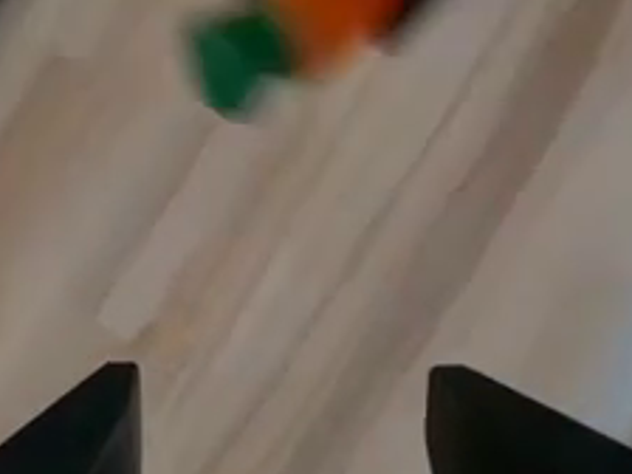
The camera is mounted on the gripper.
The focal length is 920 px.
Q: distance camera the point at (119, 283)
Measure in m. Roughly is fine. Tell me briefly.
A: The point at (119, 283) sits about 0.44 metres away.
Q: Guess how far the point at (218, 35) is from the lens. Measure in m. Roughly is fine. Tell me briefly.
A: Roughly 0.24 metres.
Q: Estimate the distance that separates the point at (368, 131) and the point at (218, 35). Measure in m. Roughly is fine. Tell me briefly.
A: About 0.23 metres, straight-line.
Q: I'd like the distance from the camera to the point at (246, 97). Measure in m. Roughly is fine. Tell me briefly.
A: I'd estimate 0.25 metres.
